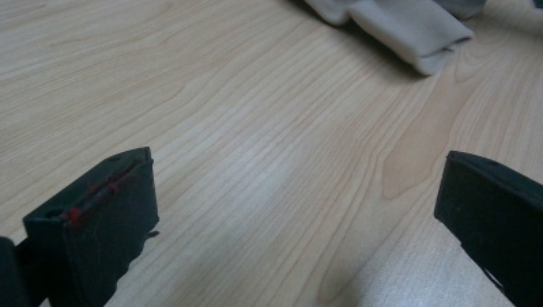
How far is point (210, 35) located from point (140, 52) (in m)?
0.052

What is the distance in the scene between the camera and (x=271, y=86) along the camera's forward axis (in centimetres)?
18.9

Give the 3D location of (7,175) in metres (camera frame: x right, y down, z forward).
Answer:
(-0.118, 0.010, 0.130)

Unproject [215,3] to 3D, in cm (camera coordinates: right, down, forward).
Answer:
(-4.9, -13.2, 25.6)

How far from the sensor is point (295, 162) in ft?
0.496

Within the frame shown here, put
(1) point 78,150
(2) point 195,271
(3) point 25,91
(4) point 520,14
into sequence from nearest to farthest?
(2) point 195,271
(1) point 78,150
(3) point 25,91
(4) point 520,14

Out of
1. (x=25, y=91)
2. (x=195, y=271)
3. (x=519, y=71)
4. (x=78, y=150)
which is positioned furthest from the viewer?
(x=519, y=71)

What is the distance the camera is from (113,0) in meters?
0.244

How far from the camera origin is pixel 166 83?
0.181 metres

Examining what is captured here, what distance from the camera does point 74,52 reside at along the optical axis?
19.3cm

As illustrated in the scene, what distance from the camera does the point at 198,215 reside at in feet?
0.417

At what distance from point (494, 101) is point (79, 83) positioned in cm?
26.8

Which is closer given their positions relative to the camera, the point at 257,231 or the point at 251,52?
the point at 257,231

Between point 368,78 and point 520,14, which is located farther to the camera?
point 520,14

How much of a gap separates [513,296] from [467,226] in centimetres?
1.8

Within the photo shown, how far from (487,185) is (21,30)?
281 mm

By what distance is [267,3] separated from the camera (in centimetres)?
26.5

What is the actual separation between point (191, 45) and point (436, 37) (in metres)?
0.187

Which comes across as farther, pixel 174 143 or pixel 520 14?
pixel 520 14

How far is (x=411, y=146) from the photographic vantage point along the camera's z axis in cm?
16.6

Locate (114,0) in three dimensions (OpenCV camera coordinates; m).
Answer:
(-0.132, -0.129, 0.244)

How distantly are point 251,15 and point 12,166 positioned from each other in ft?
0.642

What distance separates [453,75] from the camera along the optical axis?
8.53 inches
